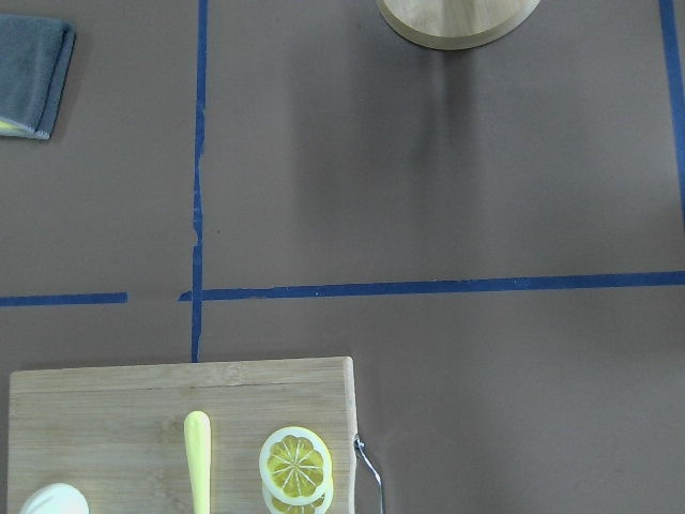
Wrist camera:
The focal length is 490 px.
Given the surface at x=55, y=90 and the surface at x=328, y=206, the farther one from the lens is the surface at x=55, y=90.
The surface at x=161, y=205 has a depth from the camera of 47.1 centimetres.
The distance from the camera to the surface at x=513, y=336 is 38.5 centimetres.
The distance from the camera to the surface at x=663, y=46 comes out to 38.4 centimetres.
From the viewpoint of this photo, the surface at x=638, y=255 is 37.2 centimetres away.
The z-distance from the camera to the surface at x=533, y=425 is 37.5 centimetres.
The straight-line distance between the surface at x=638, y=255 and the surface at x=513, y=336 is 11.1 centimetres.
